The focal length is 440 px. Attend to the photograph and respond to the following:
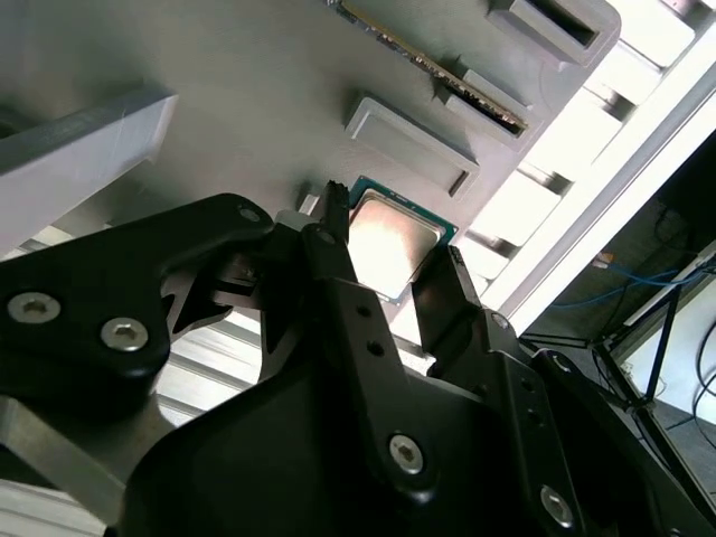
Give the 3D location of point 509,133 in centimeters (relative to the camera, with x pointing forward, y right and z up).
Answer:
(16.5, 5.7, 5.0)

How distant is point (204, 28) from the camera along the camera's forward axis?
0.172 m

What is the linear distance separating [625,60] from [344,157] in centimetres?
12.3

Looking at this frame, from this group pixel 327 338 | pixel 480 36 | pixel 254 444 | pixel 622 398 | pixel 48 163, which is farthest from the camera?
pixel 622 398

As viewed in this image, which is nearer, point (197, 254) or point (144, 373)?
point (144, 373)

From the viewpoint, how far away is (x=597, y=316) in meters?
1.307

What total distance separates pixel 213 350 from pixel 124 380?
21.7 cm

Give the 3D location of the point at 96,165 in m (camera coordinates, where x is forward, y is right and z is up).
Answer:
(0.148, -0.088, 0.034)

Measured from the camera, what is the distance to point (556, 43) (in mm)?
150

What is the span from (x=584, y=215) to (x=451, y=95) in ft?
0.336

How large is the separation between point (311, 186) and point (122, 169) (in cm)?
7.8

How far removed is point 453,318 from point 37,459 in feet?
0.332

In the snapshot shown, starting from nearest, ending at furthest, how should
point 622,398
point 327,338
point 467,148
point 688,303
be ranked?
point 327,338, point 467,148, point 622,398, point 688,303

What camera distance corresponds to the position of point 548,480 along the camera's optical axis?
2.76 inches

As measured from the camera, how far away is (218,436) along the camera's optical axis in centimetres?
6.0

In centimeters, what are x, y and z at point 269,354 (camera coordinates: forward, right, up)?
(10.7, -2.1, -2.1)

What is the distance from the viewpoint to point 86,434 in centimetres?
6.0

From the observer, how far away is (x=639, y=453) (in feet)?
0.294

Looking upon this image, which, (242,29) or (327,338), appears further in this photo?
(242,29)

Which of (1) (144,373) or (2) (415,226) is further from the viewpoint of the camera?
(2) (415,226)

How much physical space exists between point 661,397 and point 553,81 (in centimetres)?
144.8

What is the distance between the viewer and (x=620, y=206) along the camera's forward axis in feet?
0.696

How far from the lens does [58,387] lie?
6.0 centimetres
